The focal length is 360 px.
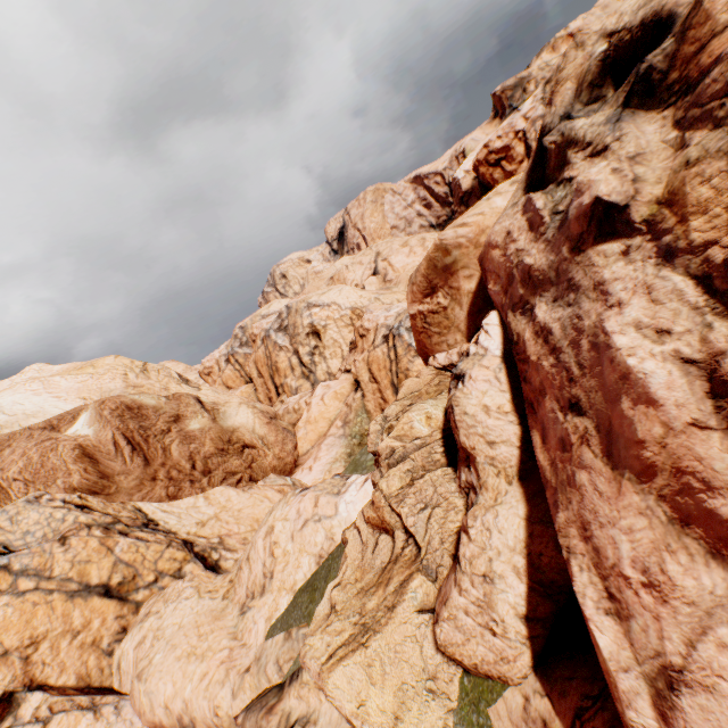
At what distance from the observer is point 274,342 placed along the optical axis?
48938mm

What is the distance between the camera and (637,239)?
3.75 m

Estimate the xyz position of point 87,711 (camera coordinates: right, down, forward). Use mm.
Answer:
(-8317, 10434, 10930)

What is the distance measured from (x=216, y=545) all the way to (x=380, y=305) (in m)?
33.1

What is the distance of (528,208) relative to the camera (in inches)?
224

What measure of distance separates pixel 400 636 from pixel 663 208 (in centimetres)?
696

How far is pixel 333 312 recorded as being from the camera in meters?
45.9

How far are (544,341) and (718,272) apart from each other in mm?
1956

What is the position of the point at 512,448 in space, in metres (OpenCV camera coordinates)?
(2.27, 1.30, 5.57)

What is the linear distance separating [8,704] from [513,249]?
18370mm

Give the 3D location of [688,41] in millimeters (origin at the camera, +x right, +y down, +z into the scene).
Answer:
(3677, -3651, 4121)

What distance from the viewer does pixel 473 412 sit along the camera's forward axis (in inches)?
232

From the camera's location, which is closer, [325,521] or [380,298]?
[325,521]

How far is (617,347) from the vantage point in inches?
135

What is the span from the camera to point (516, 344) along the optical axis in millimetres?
5469

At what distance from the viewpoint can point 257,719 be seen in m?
7.76

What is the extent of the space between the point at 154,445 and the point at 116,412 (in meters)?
2.88

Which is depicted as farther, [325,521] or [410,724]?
[325,521]

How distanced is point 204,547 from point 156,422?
8947mm

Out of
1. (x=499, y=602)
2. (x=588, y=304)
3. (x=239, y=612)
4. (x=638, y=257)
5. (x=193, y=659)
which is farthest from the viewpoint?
(x=239, y=612)

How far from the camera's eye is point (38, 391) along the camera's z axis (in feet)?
91.9

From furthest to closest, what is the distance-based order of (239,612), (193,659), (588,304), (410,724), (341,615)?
(239,612)
(193,659)
(341,615)
(410,724)
(588,304)

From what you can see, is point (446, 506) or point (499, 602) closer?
point (499, 602)
